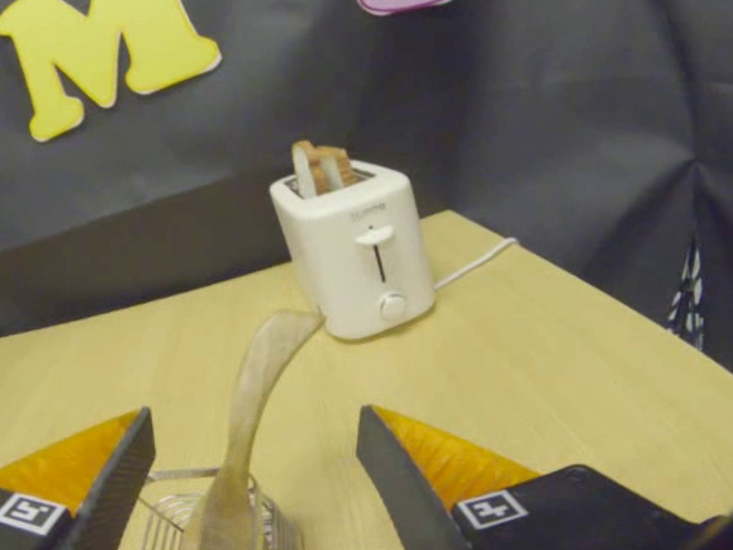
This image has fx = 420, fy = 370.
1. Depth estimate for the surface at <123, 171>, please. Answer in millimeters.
Approx. 529 mm
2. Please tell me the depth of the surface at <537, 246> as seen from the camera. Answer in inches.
Approx. 26 in
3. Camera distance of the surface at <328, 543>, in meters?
Approx. 0.21 m
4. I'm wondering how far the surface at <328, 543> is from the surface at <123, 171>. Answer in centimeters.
Approx. 60 cm
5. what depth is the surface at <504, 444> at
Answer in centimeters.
Approx. 27 cm
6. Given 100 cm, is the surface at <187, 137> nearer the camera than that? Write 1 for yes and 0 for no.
1
